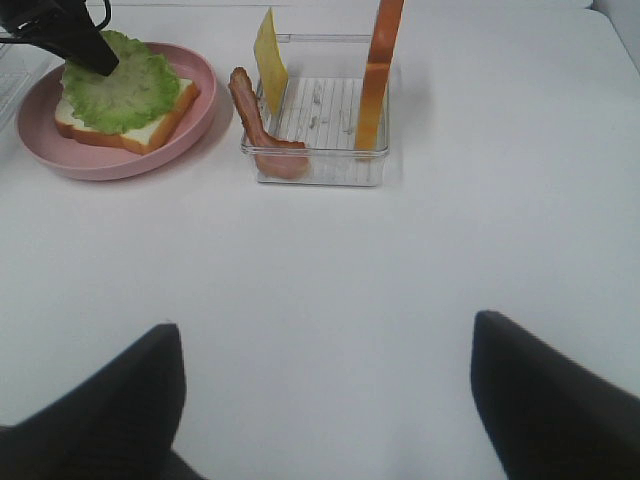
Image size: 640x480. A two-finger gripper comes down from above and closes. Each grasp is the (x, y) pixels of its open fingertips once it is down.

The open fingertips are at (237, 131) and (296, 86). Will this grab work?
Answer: No

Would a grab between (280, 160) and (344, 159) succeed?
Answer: No

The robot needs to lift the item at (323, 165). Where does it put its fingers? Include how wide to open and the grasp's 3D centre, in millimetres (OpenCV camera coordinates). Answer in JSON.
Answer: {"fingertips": [[310, 183], [314, 138]], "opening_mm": 61, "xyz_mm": [-8, -59, 476]}

